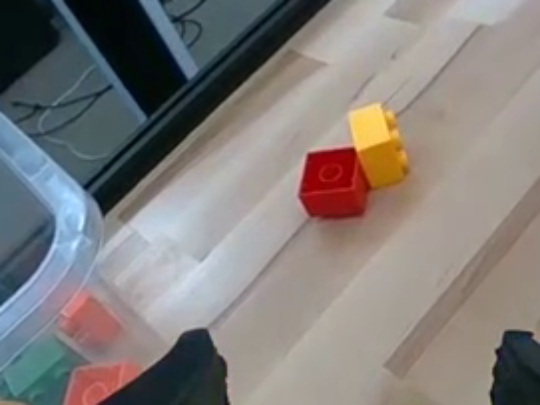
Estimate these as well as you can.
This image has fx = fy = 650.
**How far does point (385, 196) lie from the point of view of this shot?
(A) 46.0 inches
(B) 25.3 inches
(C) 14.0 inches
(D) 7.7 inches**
C

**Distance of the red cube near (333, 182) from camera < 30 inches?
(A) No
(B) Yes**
B

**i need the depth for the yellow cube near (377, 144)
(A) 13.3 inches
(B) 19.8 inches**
A

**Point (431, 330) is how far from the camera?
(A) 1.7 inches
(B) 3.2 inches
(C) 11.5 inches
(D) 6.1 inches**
C

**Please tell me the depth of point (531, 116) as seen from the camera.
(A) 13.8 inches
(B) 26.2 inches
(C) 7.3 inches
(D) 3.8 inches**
A

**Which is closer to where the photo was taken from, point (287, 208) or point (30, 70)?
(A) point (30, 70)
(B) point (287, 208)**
B

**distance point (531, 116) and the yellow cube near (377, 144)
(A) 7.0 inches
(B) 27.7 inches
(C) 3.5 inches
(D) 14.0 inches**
C

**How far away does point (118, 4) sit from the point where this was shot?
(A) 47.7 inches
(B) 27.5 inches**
A

